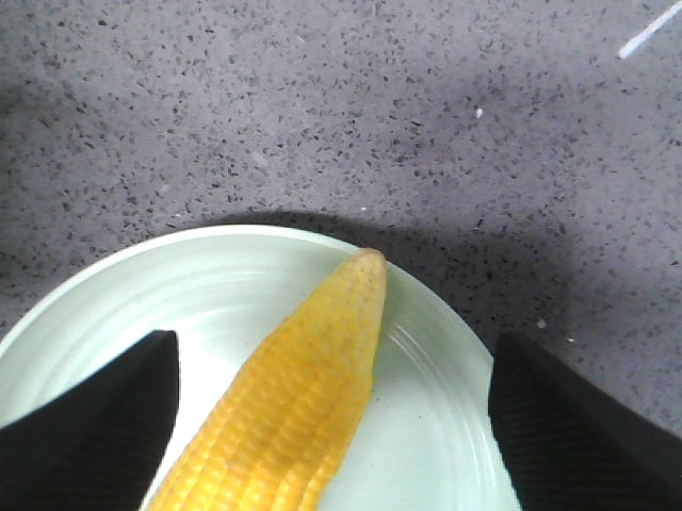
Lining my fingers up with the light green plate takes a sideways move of 4.2 centimeters to the left.
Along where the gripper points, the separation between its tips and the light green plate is 6.7 centimeters.
